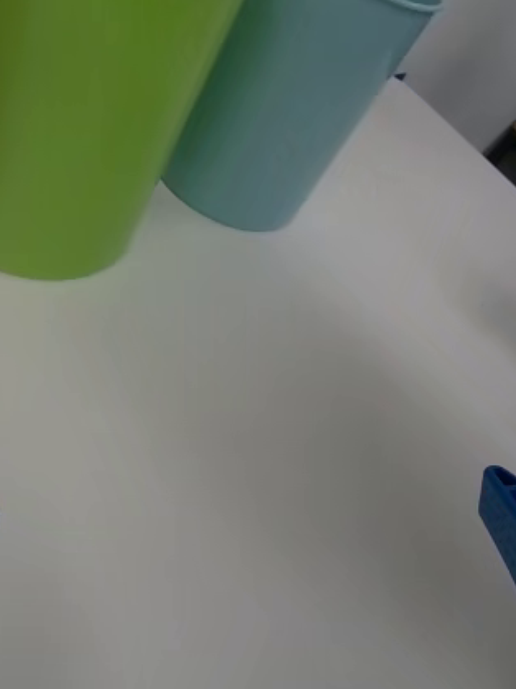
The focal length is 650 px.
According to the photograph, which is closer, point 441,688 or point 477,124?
point 441,688

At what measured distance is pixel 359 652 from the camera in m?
0.374

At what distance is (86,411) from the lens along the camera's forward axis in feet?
1.287

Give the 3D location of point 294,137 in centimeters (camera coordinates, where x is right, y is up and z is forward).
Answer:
(2.8, 15.9, 48.7)

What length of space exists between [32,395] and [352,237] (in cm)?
36.6

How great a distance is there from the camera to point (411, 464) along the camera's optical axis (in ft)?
1.576

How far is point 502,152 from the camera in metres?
1.518

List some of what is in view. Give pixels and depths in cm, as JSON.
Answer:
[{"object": "blue bin", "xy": [296, 60], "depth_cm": 44.0}, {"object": "green bin", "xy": [74, 50], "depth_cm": 30.5}]

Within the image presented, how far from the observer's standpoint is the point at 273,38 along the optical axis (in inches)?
17.12

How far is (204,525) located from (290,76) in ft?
1.010

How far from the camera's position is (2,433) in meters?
0.360

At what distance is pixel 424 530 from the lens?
1.471 feet

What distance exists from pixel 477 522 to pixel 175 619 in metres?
0.243

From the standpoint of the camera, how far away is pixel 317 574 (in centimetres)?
39.1

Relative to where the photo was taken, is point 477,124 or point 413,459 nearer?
point 413,459

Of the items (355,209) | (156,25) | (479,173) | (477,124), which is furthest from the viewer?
(477,124)

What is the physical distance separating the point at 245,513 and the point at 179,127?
0.793ft

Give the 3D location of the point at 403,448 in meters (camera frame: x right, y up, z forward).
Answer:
(0.108, -0.077, 0.488)
